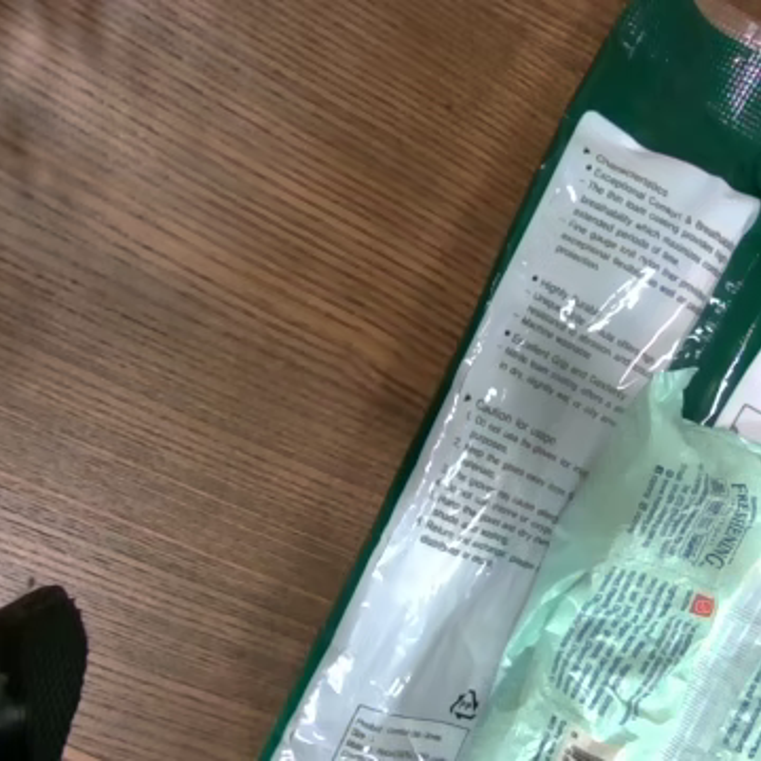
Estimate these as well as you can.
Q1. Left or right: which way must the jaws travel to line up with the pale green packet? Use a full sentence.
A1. To center on the pale green packet, the arm must translate right.

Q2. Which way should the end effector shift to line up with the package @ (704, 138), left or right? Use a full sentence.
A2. To center on the package @ (704, 138), the arm must translate right.

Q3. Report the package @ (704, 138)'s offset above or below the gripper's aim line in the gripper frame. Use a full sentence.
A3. On the wrist cam picture, the package @ (704, 138) is away from where the fingers aim, vertically, by 5.1 cm up.

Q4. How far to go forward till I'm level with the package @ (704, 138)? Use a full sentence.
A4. In the pointing direction, the distance still to close between the jaws and the package @ (704, 138) is 11.9 cm.

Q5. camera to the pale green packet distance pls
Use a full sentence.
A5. The pale green packet has a depth from the camera of 15.1 cm.

